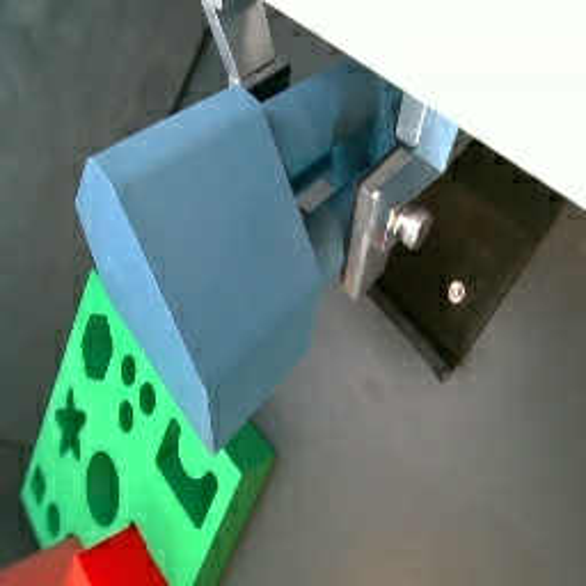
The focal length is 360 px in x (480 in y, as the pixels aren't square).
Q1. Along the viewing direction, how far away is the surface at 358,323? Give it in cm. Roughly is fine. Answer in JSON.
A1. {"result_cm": 27}

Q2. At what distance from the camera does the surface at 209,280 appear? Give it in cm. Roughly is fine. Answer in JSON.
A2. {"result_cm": 10}

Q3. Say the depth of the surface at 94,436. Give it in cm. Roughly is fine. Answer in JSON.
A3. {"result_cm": 35}

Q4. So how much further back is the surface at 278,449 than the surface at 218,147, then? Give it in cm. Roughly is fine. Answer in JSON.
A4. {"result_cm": 20}

